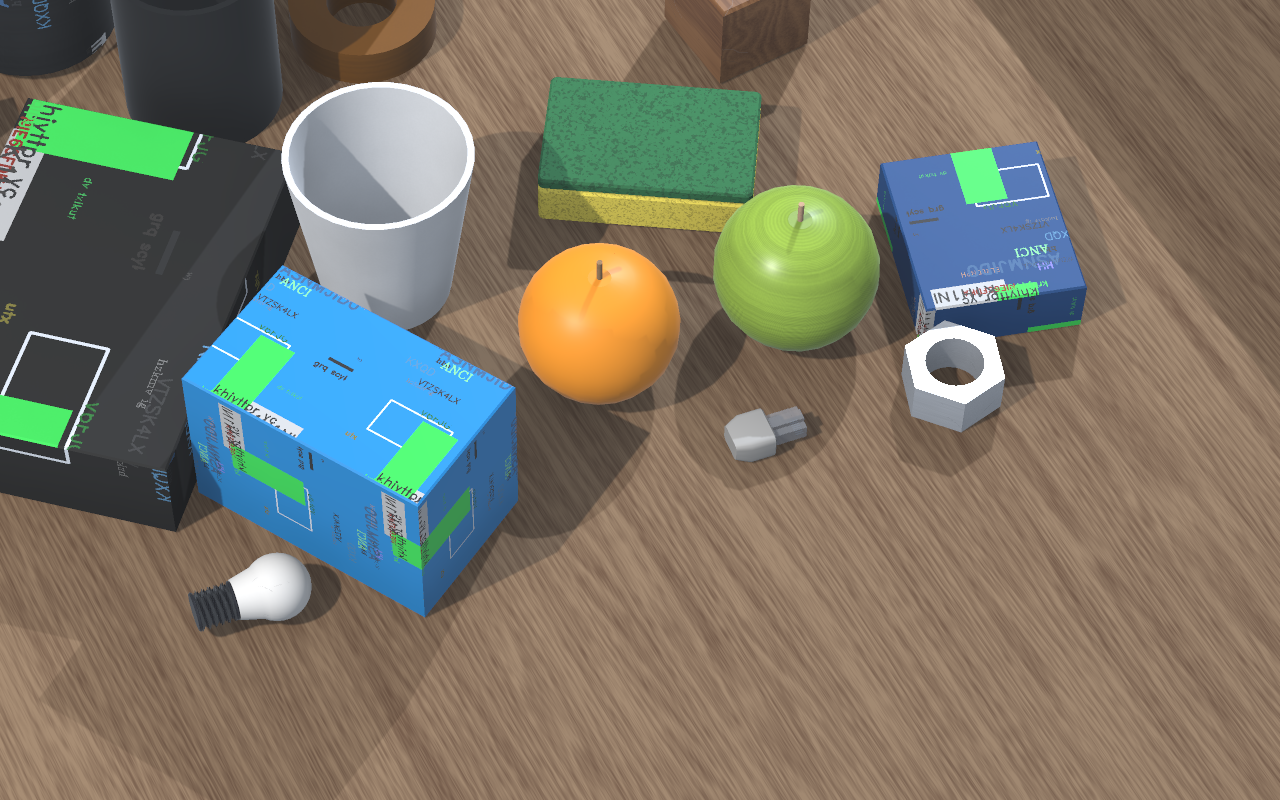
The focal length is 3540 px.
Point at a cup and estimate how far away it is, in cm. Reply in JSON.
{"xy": [382, 180], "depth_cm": 152.3}
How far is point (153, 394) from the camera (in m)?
1.439
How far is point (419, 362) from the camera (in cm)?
140.6
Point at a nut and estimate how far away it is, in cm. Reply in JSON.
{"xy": [955, 354], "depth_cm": 150.2}
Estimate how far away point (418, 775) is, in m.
1.387
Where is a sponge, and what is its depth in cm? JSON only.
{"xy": [647, 154], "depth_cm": 154.0}
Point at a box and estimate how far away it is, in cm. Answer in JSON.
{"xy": [981, 241], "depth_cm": 151.5}
